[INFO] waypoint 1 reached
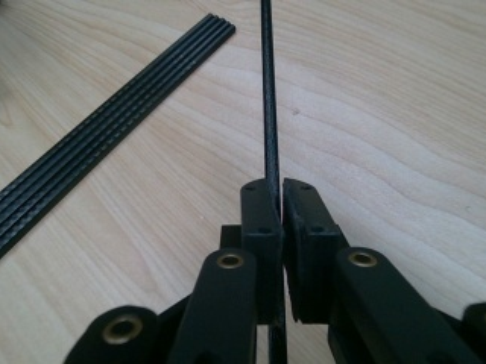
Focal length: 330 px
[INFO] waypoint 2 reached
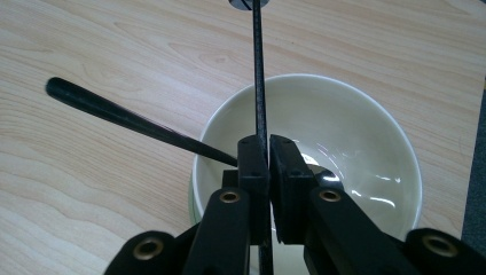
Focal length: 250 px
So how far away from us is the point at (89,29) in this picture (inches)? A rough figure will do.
11

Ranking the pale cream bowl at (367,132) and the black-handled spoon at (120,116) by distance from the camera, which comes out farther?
pale cream bowl

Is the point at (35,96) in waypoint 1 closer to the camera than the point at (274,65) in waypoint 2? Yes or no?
yes

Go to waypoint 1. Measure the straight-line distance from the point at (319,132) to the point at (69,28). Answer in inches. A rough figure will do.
7

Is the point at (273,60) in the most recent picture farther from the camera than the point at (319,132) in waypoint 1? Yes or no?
yes

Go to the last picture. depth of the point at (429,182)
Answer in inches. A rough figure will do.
8

